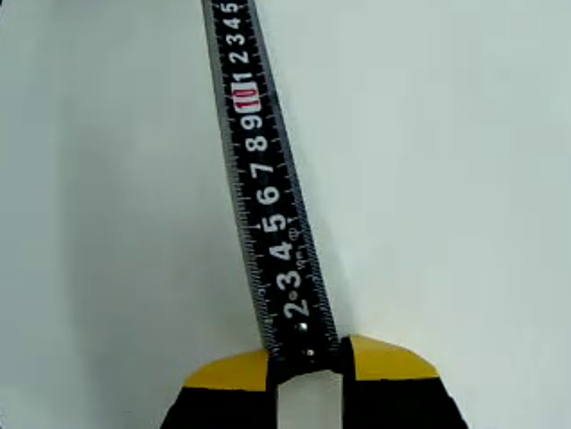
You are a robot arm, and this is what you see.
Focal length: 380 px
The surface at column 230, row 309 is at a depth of 5.5 inches.
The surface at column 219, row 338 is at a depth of 5.4 inches.
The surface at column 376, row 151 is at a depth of 5.6 inches.
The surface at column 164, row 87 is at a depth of 6.3 inches.
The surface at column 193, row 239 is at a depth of 5.7 inches.
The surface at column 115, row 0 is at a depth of 6.9 inches.
